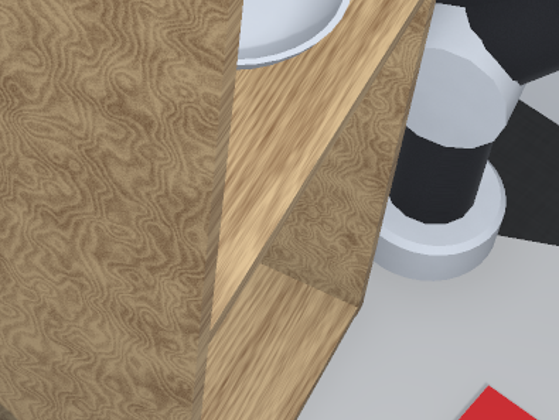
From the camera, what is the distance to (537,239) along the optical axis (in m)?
1.001

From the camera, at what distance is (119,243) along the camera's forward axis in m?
0.562

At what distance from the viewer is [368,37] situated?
27.43 inches

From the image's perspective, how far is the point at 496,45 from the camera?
2.712 ft

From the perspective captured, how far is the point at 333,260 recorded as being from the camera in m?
0.922

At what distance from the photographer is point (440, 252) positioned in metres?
0.947

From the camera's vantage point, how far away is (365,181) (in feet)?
2.811

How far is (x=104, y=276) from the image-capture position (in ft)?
1.912

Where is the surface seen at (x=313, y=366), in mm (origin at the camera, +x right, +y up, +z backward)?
(19, -90, -918)

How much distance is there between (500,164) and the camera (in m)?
1.035
